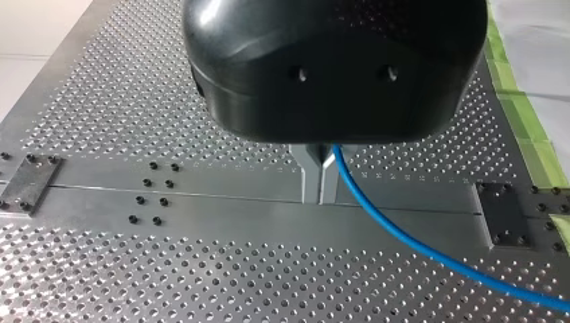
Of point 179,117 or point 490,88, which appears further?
point 490,88

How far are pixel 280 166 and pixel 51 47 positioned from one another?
0.52m

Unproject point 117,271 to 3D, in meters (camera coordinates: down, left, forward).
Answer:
(0.111, 0.197, 0.471)

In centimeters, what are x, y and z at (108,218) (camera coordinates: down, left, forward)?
(5.6, 22.9, 51.7)

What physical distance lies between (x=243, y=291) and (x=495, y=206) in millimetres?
343

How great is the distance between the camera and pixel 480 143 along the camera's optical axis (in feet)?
2.03

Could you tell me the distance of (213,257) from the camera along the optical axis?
1.599 feet

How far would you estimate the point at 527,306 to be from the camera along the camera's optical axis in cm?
45.6

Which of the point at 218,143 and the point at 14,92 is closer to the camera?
the point at 218,143

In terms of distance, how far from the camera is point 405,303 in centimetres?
45.8

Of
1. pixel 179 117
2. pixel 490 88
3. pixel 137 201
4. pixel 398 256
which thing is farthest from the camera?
pixel 490 88

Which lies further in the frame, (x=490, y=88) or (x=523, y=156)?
(x=490, y=88)

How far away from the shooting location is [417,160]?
0.59 m

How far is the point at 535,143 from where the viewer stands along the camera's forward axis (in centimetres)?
62.1

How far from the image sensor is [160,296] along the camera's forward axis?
45.6 centimetres

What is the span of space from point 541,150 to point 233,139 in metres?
0.46

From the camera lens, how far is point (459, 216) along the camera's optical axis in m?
0.53

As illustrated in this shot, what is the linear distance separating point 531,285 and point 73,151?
2.046 ft

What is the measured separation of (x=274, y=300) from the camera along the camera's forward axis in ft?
1.48

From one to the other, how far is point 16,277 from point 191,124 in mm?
302

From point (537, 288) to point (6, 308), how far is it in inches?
23.24

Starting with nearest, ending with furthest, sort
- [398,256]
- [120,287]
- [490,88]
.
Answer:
1. [120,287]
2. [398,256]
3. [490,88]

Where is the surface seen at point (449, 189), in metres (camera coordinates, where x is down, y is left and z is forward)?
(0.020, -0.219, 0.561)
